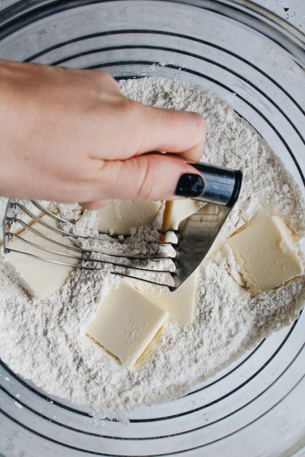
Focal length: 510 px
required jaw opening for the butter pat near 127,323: 38 mm
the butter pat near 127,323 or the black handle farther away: The butter pat
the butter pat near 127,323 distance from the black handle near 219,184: 118 mm
